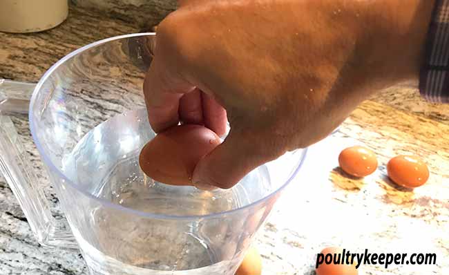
how much further is pixel 20,157 than the jug rim at 113,204 from the cam
(1) 3.8 centimetres (2) 7.2 centimetres (3) 26.7 centimetres (4) 13.9 centimetres
2

How far from the camera would you say the brown egg at 177,153 is?
(1) 26.3 centimetres (2) 52.5 centimetres
2

So how far away from us is pixel 197,147 in this picture?
(1) 25.8 centimetres (2) 52.9 centimetres (3) 12.6 centimetres (4) 108.3 centimetres
2

Is it the case that pixel 56,103 is closer to the camera than pixel 2,36?
(1) Yes (2) No
1

What distance separates the jug rim at 113,204 from the brown egg at 177,153?
(1) 9.0 centimetres (2) 4.8 centimetres (3) 16.9 centimetres (4) 31.8 centimetres
1

